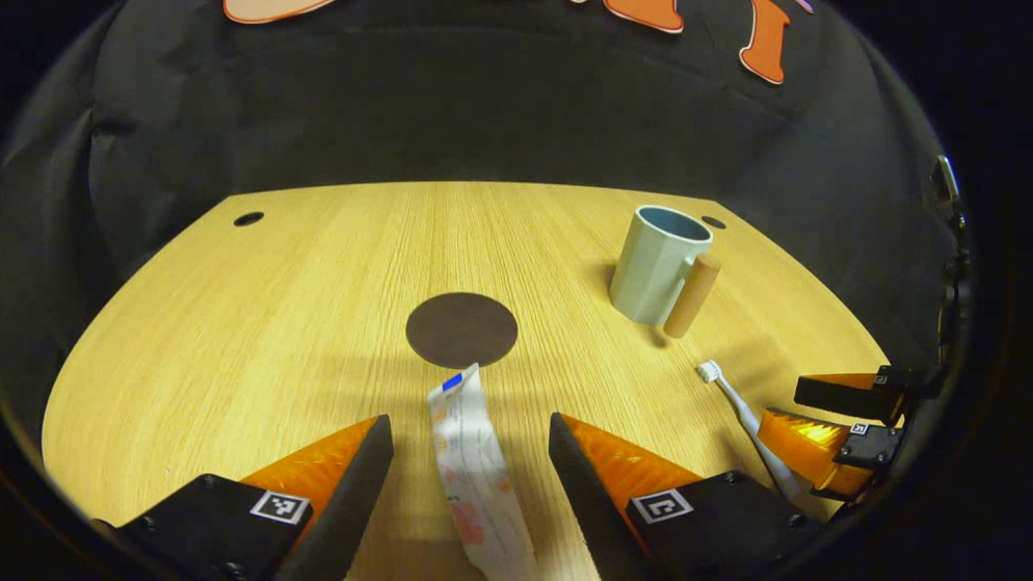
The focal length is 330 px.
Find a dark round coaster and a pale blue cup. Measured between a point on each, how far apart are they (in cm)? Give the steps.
Dark round coaster: pixel (462, 329), depth ~ 26.0 cm
Pale blue cup: pixel (657, 262), depth ~ 24.3 cm
Gap in the image plane ~ 17.1 cm
Depth gap = 26.0 - 24.3 = 1.7 cm
Distance = sqrt(gap in the image plane**2 + depth gap**2) = sqrt(17.1**2 + 1.7**2) = 17.2 cm
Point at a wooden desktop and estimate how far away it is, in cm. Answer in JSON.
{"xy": [241, 337], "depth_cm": 23.5}
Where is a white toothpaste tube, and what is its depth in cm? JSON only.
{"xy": [477, 479], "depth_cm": 14.4}
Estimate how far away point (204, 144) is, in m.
0.449
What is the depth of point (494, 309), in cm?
28.3
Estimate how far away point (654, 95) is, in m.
0.465
